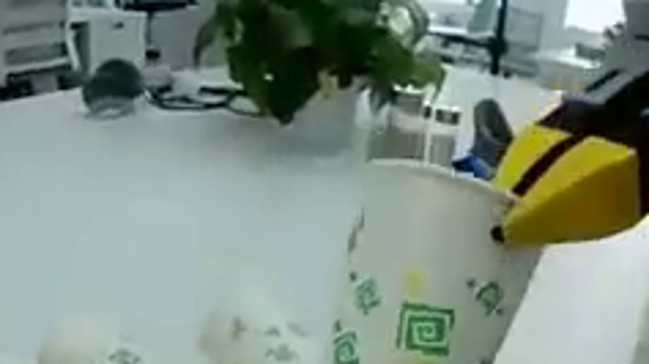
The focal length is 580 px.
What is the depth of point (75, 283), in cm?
49.8
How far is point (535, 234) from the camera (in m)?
0.167
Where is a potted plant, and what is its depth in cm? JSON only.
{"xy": [316, 45], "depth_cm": 79.8}
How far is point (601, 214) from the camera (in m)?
0.166
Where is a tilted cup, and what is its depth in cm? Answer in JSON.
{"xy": [420, 305], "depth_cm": 17.2}
